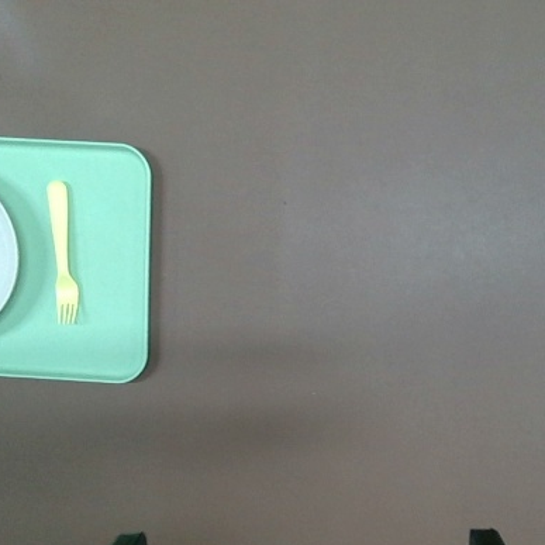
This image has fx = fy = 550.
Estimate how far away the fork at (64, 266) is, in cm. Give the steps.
Physical size ~ 16.0 cm
Edge pixels: (57, 180), (69, 323)
Apparent size = sqrt((69 - 57)**2 + (323 - 180)**2) = 144 px
Distance from the camera = focal length * physical size / apparent size = 550 * 16.0 / 144 = 61.1 cm
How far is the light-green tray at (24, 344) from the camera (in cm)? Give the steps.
Physical size ~ 26.7 cm
Edge pixels: (12, 375), (25, 139)
Apparent size = sqrt((25 - 12)**2 + (375 - 139)**2) = 236 px
Distance from the camera = focal length * physical size / apparent size = 550 * 26.7 / 236 = 62.2 cm
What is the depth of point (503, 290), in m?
0.61
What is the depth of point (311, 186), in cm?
60.0
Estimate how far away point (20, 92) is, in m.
0.60
